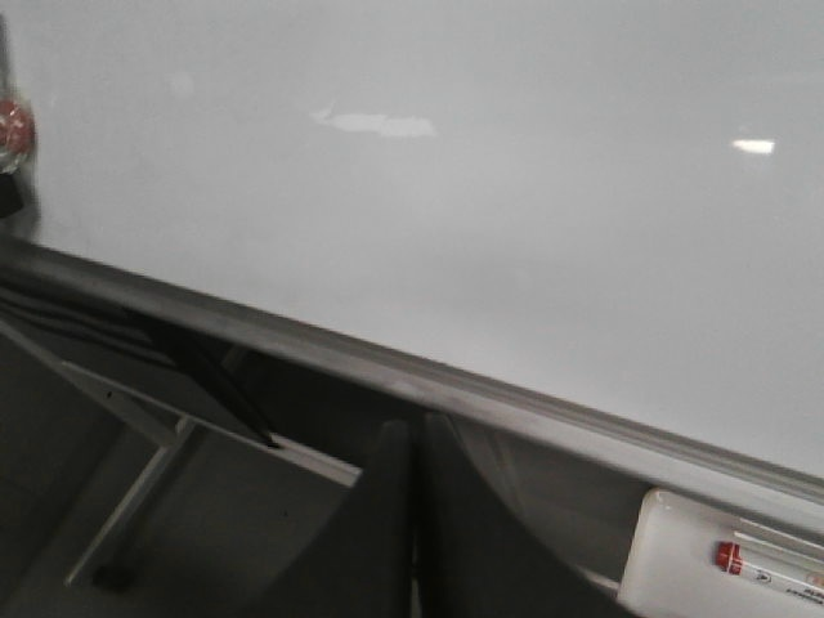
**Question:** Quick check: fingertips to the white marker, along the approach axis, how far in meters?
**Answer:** 0.139 m

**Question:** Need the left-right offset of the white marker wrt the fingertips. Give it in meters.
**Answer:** right 0.182 m

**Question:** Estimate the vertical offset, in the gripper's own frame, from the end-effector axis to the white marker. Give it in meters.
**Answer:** down 0.166 m

